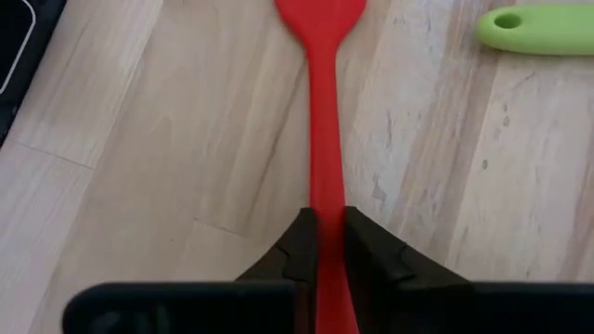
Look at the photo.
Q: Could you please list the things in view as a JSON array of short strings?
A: ["red utensil", "green handle with a hole", "black object with a light line", "black gripper", "wooden surface"]
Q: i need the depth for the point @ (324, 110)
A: about 0.097 m
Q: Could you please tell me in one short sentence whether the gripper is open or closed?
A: The gripper looks nearly closed, with its fingers on either side of a red handle.
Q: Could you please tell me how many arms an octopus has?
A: Eight arms
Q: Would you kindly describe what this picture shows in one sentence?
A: A black gripper is positioned around the handle of a red utensil on a light wooden surface, with part of a green handle at the upper right and a black object at the upper left.
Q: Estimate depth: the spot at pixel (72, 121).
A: about 0.093 m
